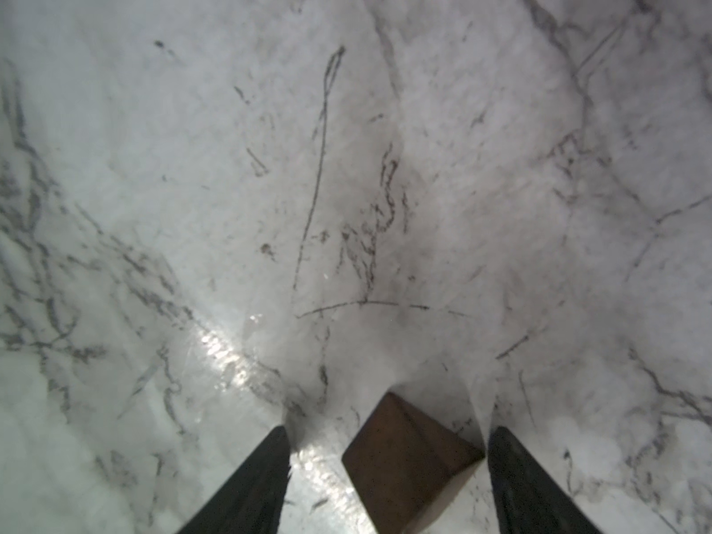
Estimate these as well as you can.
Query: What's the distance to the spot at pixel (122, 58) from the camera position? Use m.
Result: The spot at pixel (122, 58) sits about 0.086 m away.
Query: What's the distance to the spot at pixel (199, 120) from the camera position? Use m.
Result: The spot at pixel (199, 120) sits about 0.086 m away.
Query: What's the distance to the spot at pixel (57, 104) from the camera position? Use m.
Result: The spot at pixel (57, 104) sits about 0.090 m away.
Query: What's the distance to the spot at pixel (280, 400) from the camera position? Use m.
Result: The spot at pixel (280, 400) sits about 0.098 m away.
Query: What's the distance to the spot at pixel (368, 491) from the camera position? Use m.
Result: The spot at pixel (368, 491) sits about 0.086 m away.
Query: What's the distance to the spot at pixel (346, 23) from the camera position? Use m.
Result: The spot at pixel (346, 23) sits about 0.078 m away.
